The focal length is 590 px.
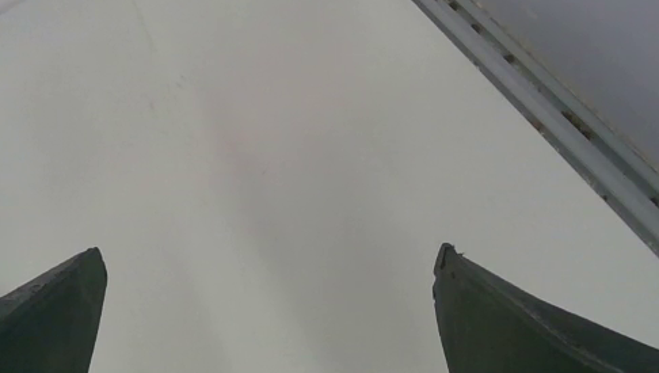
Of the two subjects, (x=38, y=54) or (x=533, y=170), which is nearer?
(x=533, y=170)

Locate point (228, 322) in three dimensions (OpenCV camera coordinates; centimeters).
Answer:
(-7.2, 9.5, 40.5)

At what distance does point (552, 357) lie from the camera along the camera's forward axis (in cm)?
8.9

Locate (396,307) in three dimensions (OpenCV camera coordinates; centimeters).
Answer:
(4.3, 7.9, 38.9)

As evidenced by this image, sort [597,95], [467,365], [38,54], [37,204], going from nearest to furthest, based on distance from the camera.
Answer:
[467,365] < [597,95] < [37,204] < [38,54]

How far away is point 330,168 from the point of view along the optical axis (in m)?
0.450

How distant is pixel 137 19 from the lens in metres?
0.581

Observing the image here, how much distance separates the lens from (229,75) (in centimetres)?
51.8

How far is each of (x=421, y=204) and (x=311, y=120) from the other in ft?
0.384

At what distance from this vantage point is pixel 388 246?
0.410m

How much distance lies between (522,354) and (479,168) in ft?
1.106

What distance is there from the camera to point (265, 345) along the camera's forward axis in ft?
1.287

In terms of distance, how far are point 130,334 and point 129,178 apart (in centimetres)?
13.7

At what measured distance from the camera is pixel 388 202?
1.400 ft

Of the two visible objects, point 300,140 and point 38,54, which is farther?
point 38,54

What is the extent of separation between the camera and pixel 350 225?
0.424 metres

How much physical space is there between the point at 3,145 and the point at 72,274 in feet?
1.623
